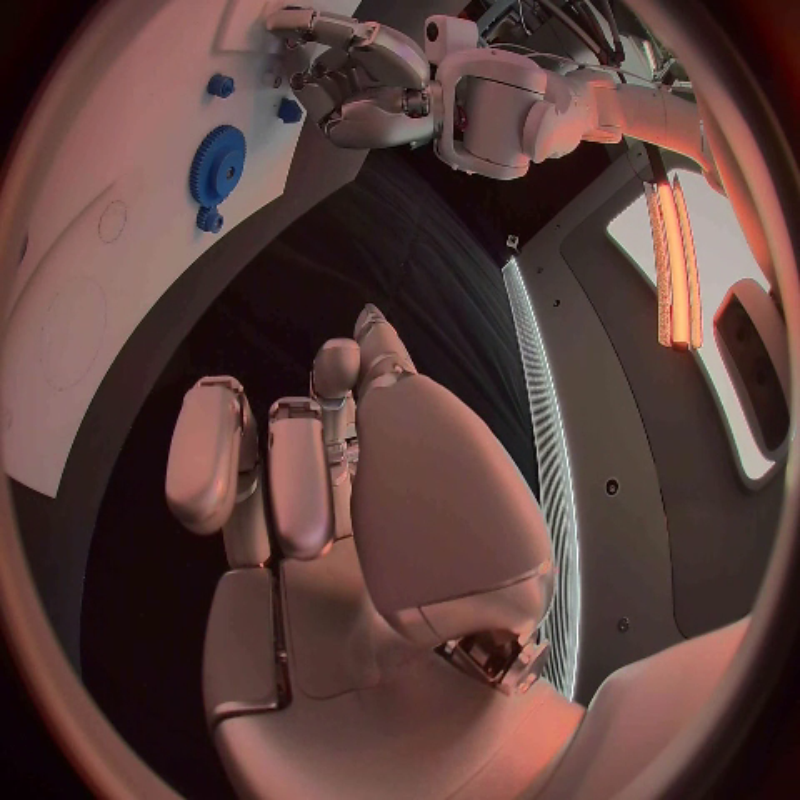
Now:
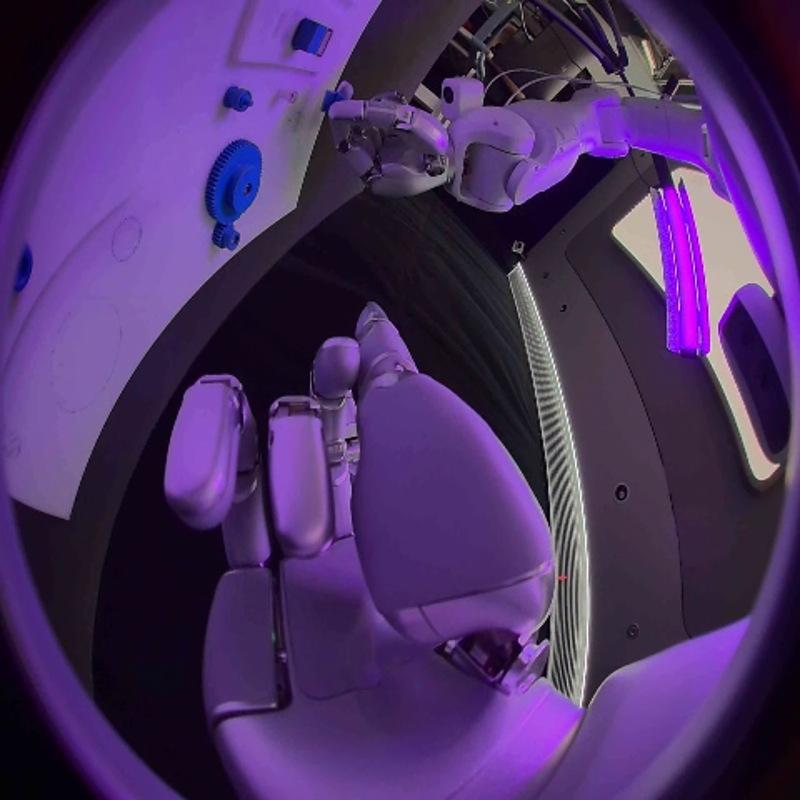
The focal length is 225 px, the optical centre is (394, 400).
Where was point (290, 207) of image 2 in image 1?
[277, 192]
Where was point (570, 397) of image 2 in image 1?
[562, 391]
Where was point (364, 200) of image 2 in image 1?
[354, 189]
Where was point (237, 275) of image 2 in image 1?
[223, 260]
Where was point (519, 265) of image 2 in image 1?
[513, 260]
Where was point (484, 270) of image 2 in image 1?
[477, 264]
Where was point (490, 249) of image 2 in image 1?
[485, 242]
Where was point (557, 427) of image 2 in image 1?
[549, 421]
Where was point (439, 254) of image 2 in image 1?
[432, 245]
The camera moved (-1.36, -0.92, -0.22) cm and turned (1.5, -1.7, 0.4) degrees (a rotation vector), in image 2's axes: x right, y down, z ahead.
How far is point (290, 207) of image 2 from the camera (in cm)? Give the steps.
Same point in image 1: (277, 192)
Lens distortion: too large to triangulate
Depth by eye ~ 26.1 cm
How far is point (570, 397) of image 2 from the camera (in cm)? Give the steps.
Same point in image 1: (562, 391)
Lens distortion: too large to triangulate
Depth by eye ~ 140.0 cm
